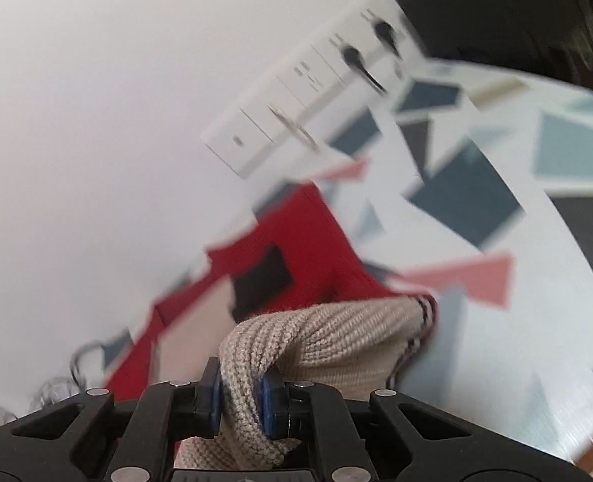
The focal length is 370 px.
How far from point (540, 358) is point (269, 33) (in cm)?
60.2

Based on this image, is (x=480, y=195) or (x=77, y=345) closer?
(x=480, y=195)

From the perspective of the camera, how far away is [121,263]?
674mm

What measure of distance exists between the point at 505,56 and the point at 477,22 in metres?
0.06

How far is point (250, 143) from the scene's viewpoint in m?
0.65

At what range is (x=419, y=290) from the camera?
0.34 meters

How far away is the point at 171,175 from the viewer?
25.13 inches

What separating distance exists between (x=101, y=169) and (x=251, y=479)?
0.66 m

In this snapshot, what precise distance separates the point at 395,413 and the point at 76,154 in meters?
0.67

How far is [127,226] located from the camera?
0.65 metres

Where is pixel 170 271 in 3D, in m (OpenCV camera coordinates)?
(-0.240, 0.058, 0.707)

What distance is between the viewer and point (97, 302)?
689 millimetres

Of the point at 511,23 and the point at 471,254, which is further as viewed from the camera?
the point at 511,23

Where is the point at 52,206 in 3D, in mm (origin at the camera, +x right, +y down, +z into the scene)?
(-437, -73, 594)

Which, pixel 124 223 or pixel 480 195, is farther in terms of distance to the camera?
pixel 124 223

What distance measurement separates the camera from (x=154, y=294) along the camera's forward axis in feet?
2.35

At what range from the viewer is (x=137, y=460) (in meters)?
0.06

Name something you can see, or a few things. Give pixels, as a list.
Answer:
- patterned tabletop (571,249)
